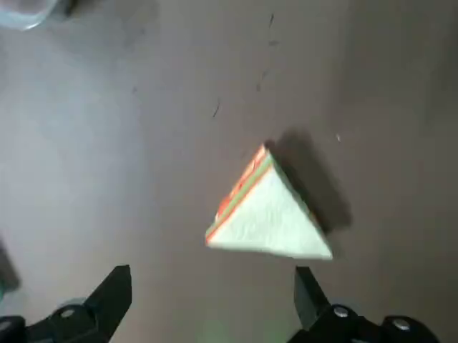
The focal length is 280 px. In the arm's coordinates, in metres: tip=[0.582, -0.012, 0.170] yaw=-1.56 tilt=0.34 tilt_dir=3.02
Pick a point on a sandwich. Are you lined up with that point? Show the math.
Sandwich: at (268, 210)
Where the gripper would land: (229, 153)
Offset right in the picture ≈ 0.043 m
Offset up in the picture ≈ -0.044 m
Picture right, in the arm's axes = (cos(yaw), sin(yaw)) = (cos(-1.56), sin(-1.56)) = (0.011, -1.000)
Picture up, in the arm's axes = (-sin(yaw), cos(yaw)) = (1.000, 0.011)
Move = offset right × picture right + offset up × picture up = 0.043 × (0.011, -1.000) + (-0.044) × (1.000, 0.011) = (-0.044, -0.043) m
New position = tip + move = (0.582, -0.012) + (-0.044, -0.043) = (0.538, -0.055) m
Length of the move = √((-0.044)² + (-0.043)²) = 0.062 m
Lined up (within 0.02 m)? 0.062 ≥ 0.02, so no
